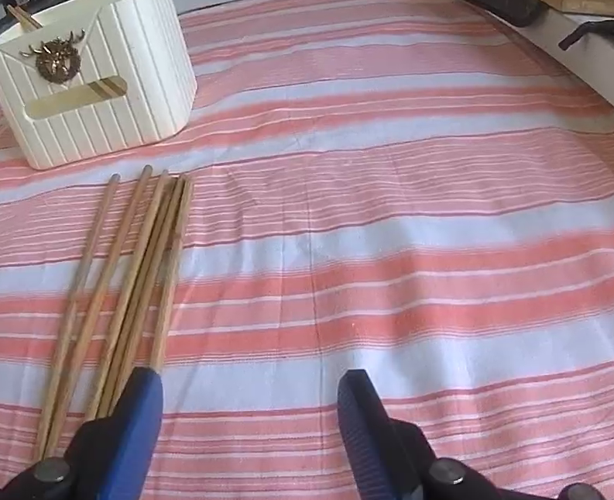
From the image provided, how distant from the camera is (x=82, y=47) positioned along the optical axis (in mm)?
313

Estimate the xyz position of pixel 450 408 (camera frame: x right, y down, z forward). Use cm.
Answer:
(6.0, 6.4, 18.1)

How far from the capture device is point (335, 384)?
19.7 cm

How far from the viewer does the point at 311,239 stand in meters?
0.267

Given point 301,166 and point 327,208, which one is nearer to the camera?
point 327,208

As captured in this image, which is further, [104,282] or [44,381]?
[104,282]

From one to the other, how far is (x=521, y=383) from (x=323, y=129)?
0.237 meters

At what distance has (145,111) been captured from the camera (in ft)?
1.176

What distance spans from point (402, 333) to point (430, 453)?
127 millimetres

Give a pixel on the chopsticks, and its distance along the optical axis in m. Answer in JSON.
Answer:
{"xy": [123, 290], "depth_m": 0.249}

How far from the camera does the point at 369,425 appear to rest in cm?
9.6

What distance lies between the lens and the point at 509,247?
24.1 cm

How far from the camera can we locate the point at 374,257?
0.817 ft

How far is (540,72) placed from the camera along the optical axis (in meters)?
0.396

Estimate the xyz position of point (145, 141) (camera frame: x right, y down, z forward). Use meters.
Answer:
(-0.134, -0.092, 0.377)

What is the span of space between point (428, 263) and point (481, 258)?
0.030 meters

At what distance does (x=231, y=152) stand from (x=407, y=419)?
0.237 metres

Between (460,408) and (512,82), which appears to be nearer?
(460,408)
